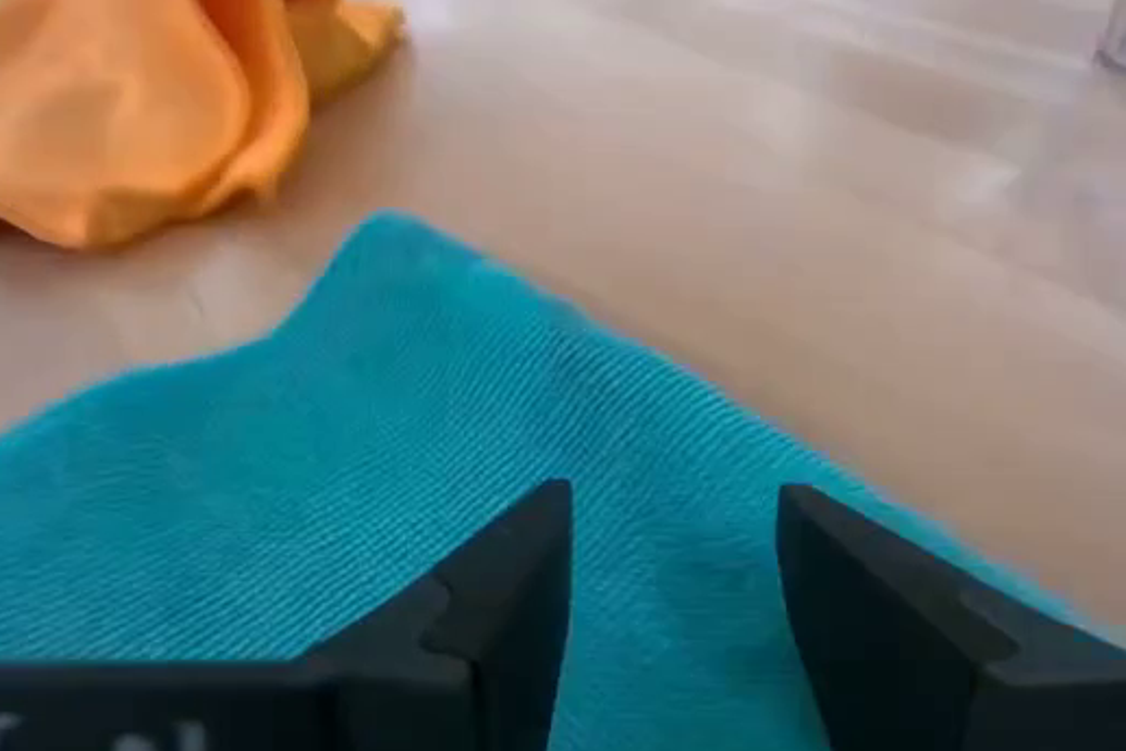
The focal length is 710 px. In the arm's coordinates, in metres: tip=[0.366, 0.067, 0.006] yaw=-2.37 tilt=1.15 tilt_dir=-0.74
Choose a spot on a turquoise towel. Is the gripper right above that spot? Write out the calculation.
Turquoise towel: at (212, 508)
Spot straight below the gripper: (696, 588)
Offset right in the image ≈ -0.101 m
Offset up in the image ≈ 0.023 m
Image right, in the arm's axes = (cos(yaw), sin(yaw)) = (cos(-2.37), sin(-2.37)) = (-0.717, -0.697)
Image up, in the arm's axes = (-sin(yaw), cos(yaw)) = (0.697, -0.717)
Move = offset right · image right + offset up · image up = -0.101 · (-0.717, -0.697) + 0.023 · (0.697, -0.717) = (0.088, 0.054) m
Target = tip + move = (0.366, 0.067) + (0.088, 0.054) = (0.454, 0.121) m
Length of the move = √(0.088² + 0.054²) = 0.103 m
Lined up (within 0.02 m)? 0.103 ≥ 0.02, so no
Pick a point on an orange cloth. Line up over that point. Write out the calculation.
Orange cloth: at (120, 105)
Spot straight below the gripper: (696, 588)
Offset right in the image ≈ -0.184 m
Offset up in the image ≈ 0.174 m
Image right, in the arm's axes = (cos(yaw), sin(yaw)) = (cos(-2.37), sin(-2.37)) = (-0.717, -0.697)
Image up, in the arm's axes = (-sin(yaw), cos(yaw)) = (0.697, -0.717)
Move = offset right · image right + offset up · image up = -0.184 · (-0.717, -0.697) + 0.174 · (0.697, -0.717) = (0.253, 0.003) m
Target = tip + move = (0.366, 0.067) + (0.253, 0.003) = (0.619, 0.070) m
Length of the move = √(0.253² + 0.003²) = 0.253 m
Lined up before the move (within 0.02 m)? 0.253 ≥ 0.02, so no
